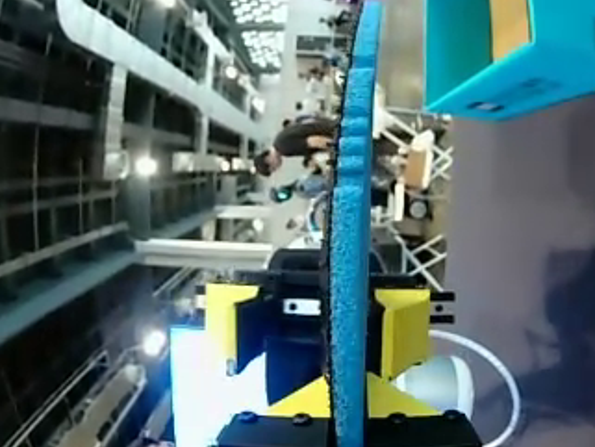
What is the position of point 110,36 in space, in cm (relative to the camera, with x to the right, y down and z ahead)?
(-307.0, -293.5, 519.9)

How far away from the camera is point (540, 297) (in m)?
0.477

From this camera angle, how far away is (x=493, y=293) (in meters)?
0.628

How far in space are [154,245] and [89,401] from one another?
2984 millimetres

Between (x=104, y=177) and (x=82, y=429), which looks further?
(x=104, y=177)

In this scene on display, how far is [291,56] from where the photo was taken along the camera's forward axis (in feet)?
22.629

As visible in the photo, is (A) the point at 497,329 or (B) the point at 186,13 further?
(B) the point at 186,13

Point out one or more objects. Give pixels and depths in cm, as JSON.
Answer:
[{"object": "insole", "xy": [349, 242], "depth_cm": 6.4}]

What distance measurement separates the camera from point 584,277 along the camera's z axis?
1.241 ft

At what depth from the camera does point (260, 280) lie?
214 mm

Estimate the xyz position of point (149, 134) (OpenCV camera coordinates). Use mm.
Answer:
(-2791, -1638, 6787)

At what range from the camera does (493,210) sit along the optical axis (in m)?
0.646

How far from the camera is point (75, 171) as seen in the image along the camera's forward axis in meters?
5.561

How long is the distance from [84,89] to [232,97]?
307.6 cm

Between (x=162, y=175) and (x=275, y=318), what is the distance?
300.17 inches

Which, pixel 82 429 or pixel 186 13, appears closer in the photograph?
pixel 82 429

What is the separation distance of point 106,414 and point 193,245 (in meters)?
3.392

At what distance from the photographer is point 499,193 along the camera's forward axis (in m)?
0.625
